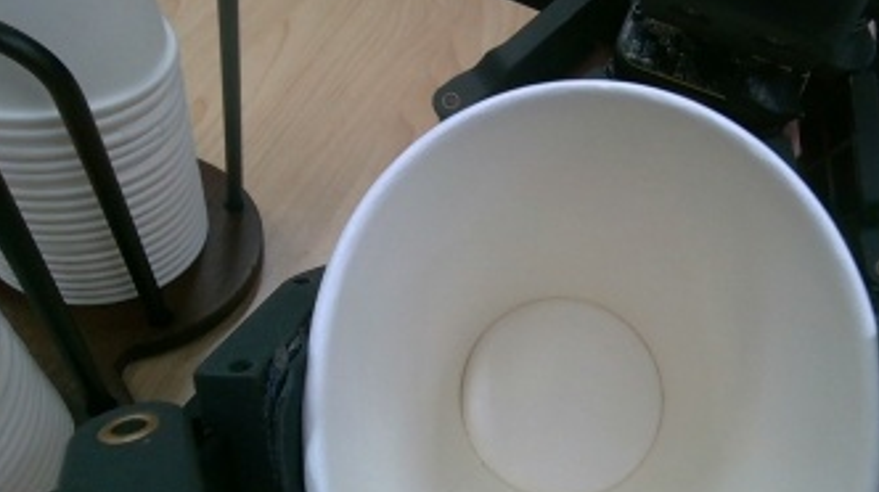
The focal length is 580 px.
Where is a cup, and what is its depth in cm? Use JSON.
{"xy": [581, 371], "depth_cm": 11.6}
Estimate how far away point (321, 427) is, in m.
0.072
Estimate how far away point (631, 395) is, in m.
0.113
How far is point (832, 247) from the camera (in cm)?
7.3
